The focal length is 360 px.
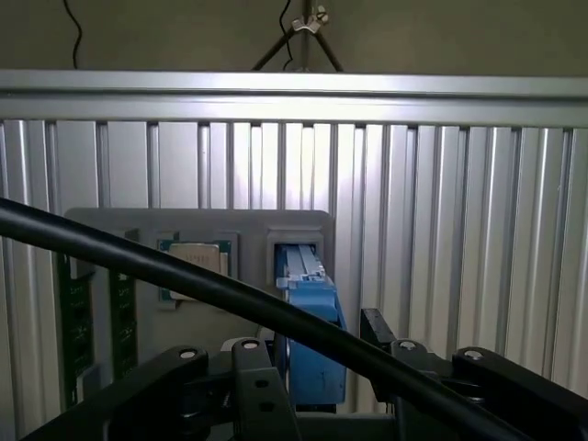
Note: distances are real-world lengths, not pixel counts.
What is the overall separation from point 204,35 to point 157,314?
3.410 ft

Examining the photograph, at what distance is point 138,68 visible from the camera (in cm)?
108.4

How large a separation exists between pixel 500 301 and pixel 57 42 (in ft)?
4.38

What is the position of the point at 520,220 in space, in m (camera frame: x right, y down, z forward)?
(0.180, -0.003, 0.285)

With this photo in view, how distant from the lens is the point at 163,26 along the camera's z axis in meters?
1.08

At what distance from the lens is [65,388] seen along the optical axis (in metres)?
0.26

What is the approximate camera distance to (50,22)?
1080 millimetres

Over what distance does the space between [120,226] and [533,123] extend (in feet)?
1.07

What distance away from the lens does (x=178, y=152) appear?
279 mm

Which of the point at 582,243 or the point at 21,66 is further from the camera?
the point at 21,66

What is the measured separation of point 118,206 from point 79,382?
0.14 m

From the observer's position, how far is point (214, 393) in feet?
0.32

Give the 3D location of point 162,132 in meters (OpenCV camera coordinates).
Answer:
(-0.101, -0.071, 0.278)

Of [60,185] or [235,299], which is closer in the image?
[235,299]

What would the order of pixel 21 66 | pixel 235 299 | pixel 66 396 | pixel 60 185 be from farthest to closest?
pixel 21 66 > pixel 60 185 > pixel 66 396 > pixel 235 299

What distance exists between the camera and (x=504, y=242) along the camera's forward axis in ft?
0.94

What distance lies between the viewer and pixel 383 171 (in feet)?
0.92
